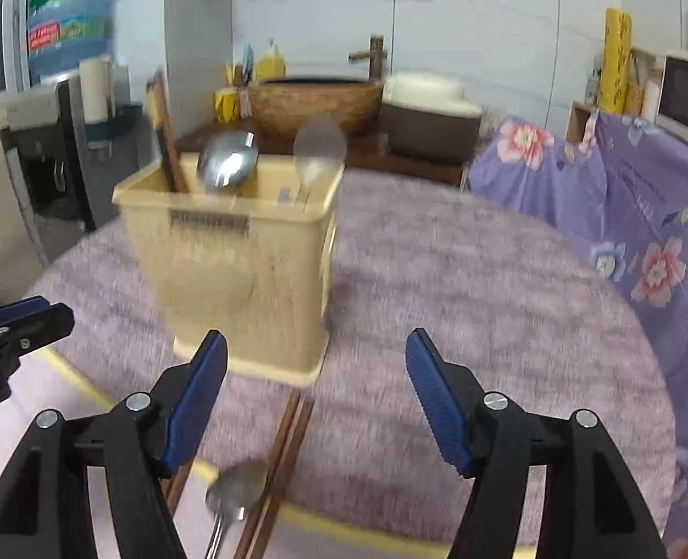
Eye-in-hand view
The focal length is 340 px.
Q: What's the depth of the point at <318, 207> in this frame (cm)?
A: approximately 16.6 centimeters
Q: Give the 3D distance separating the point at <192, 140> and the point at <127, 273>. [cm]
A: approximately 62.4 centimeters
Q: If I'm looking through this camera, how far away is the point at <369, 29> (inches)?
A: approximately 35.3 inches
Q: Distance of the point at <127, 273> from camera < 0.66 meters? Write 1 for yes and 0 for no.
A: 1
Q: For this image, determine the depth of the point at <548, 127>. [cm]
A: approximately 97.7 centimeters
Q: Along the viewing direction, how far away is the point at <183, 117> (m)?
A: approximately 0.847 meters
